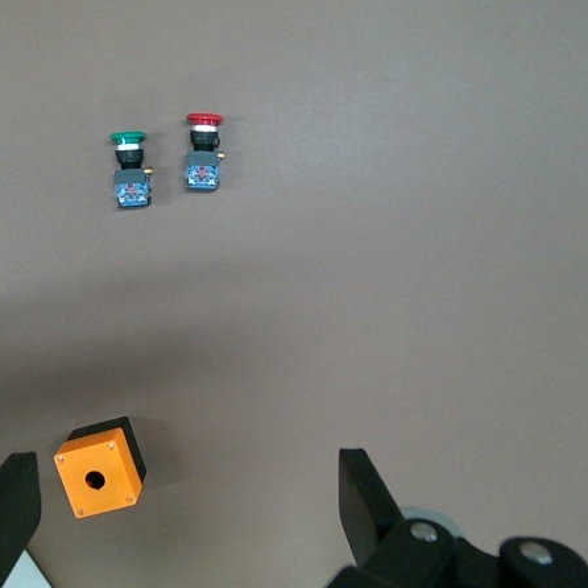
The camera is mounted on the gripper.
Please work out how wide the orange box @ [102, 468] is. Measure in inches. around 3.5 inches
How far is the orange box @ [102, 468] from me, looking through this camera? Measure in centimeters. around 55.0 centimeters
